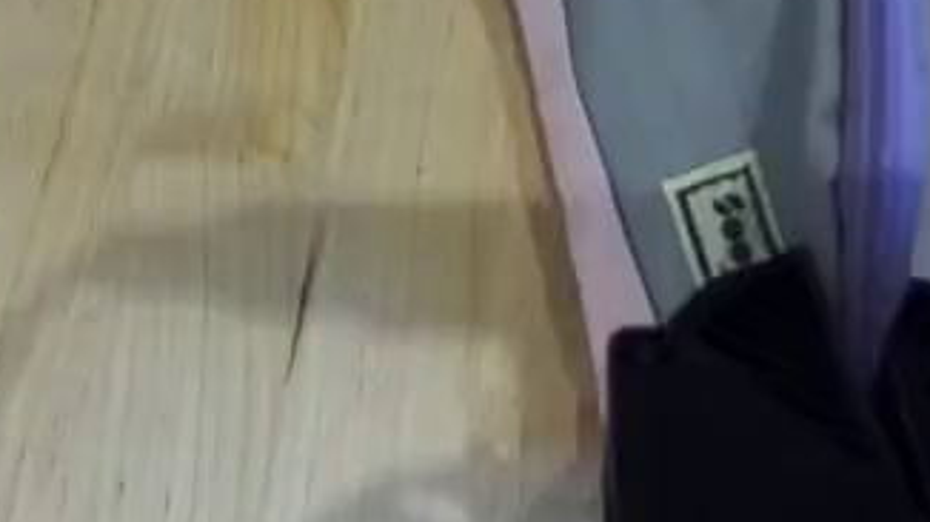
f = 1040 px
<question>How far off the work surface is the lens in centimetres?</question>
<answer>Approximately 25.8 cm.</answer>
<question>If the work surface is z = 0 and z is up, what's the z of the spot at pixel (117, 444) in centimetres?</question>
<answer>Approximately 0.0 cm.</answer>
